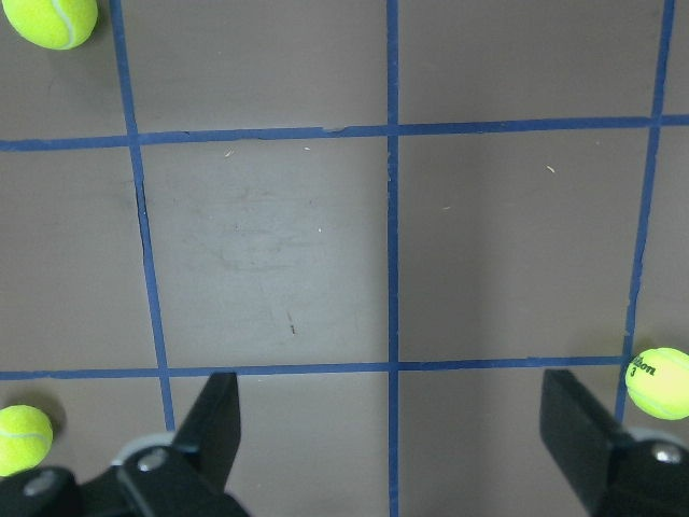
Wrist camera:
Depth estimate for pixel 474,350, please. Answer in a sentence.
Looking through the camera, pixel 474,350 is about 51.8 cm away.

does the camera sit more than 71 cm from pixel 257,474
no

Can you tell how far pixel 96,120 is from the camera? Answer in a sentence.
The depth of pixel 96,120 is 46.1 cm.

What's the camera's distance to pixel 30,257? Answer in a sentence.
Pixel 30,257 sits 49.4 cm from the camera.

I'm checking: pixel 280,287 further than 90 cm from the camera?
no

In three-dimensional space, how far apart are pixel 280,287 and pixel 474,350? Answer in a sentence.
The straight-line distance between pixel 280,287 and pixel 474,350 is 20.8 cm.

